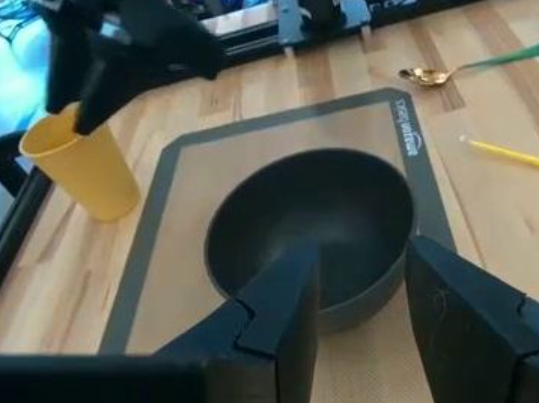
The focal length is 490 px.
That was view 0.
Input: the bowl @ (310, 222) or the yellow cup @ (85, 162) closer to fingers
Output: the bowl
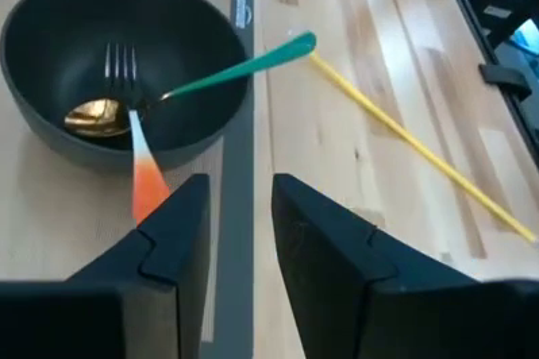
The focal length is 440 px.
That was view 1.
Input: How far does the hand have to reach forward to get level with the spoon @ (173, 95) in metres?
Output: 0.204m
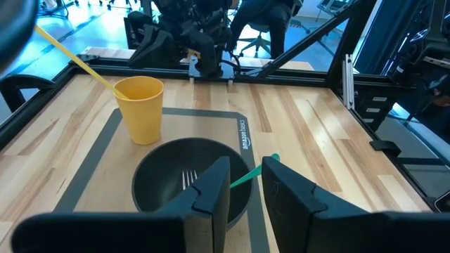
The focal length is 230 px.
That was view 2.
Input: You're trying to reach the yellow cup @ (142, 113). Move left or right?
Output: left
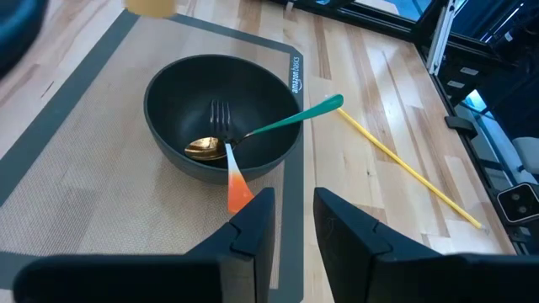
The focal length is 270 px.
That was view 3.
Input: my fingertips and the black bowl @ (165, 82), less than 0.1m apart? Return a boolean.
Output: false
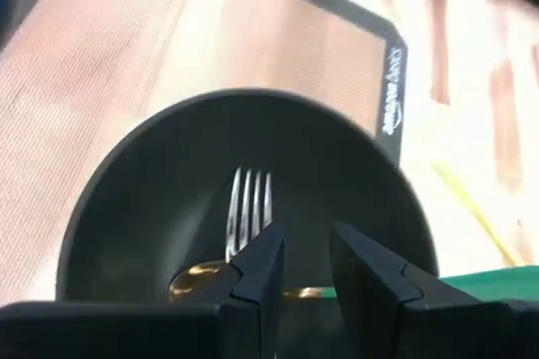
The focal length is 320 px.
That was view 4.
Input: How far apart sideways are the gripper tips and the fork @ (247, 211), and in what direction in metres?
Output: left 0.028m
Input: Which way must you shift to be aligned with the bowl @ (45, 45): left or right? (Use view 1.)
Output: left
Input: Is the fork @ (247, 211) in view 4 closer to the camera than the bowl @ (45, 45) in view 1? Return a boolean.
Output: true
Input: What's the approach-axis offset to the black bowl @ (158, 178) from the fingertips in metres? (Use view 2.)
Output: 0.189m
